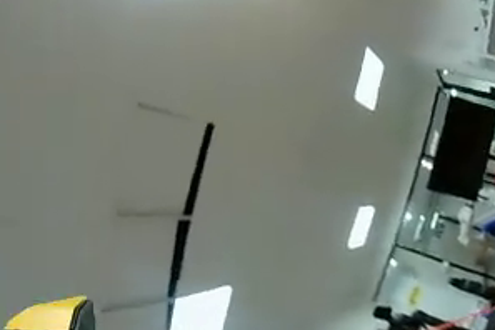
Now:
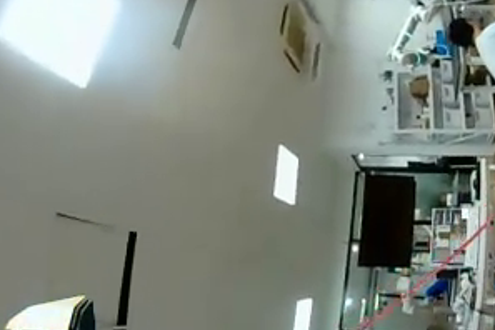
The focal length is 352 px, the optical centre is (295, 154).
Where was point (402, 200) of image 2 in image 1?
[481, 129]
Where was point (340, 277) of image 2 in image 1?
[405, 191]
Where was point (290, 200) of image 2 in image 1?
[370, 105]
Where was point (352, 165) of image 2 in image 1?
[435, 80]
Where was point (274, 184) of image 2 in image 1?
[356, 87]
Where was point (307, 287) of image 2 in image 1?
[371, 194]
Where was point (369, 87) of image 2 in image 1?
[463, 4]
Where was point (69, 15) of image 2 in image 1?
out of view
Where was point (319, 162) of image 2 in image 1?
[403, 71]
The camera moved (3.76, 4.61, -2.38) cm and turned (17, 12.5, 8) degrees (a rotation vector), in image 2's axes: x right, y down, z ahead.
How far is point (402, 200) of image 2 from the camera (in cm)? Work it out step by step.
Match in image 1: (481, 129)
Lens distortion: too large to triangulate
Depth ≈ 220.5 cm
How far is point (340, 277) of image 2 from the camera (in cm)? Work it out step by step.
Match in image 1: (405, 191)
Lens distortion: too large to triangulate
Depth ≈ 617.9 cm
